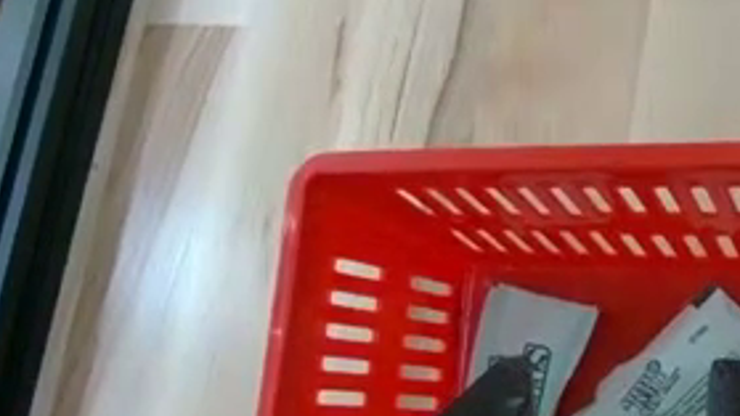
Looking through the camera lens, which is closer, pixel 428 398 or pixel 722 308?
pixel 722 308

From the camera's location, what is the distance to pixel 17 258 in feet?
0.950

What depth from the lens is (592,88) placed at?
0.213 metres

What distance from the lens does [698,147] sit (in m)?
0.140

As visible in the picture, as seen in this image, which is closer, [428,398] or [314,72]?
[428,398]

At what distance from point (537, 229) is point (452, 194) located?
21 millimetres

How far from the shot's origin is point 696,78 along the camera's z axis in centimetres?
19.9

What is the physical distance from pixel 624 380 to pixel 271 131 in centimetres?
13.4

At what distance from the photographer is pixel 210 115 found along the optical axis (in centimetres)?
28.1

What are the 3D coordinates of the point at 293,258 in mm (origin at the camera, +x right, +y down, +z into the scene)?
(-15, 10, 180)

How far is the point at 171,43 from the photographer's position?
297 millimetres

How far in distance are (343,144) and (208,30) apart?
69mm

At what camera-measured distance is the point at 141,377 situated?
10.70 inches

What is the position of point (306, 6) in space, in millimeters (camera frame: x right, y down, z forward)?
(-18, -60, 270)

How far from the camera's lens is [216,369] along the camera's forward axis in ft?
0.846

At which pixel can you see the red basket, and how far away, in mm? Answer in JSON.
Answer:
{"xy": [327, 292], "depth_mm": 185}

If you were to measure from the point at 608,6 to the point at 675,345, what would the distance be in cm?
9.0

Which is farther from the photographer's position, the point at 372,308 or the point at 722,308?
the point at 372,308
